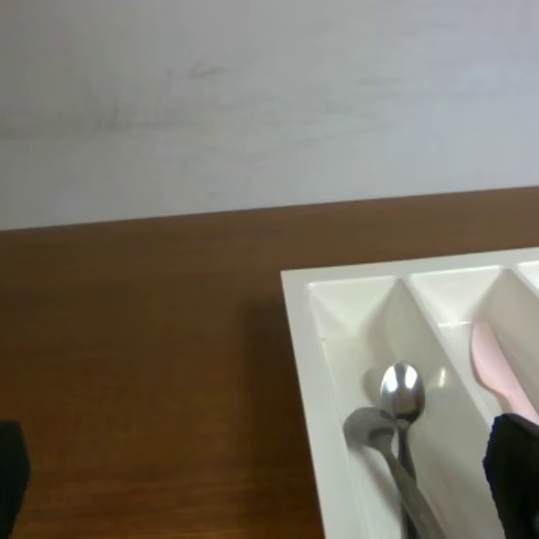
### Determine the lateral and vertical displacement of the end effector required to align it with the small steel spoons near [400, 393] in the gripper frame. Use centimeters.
8.8 centimeters right; 13.2 centimeters down.

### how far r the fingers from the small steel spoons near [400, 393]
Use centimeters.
23.4 centimeters.

